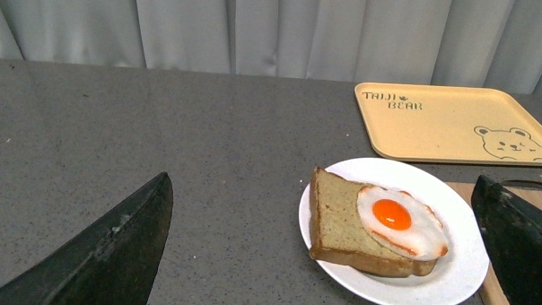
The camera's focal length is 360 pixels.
In the wrist camera image, does the gripper need to move up or down to point straight at the plate seen at <404, 296>? Return JSON.
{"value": "down"}
Compute the lateral displacement of the plate seen at <404, 296> from the center of the fingertips. Measure in mm. Return JSON. Count right as positive.
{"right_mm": 99}
Determine the axial distance between the fingertips and the plate seen at <404, 296>. Measure in mm. Return JSON.
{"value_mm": 125}
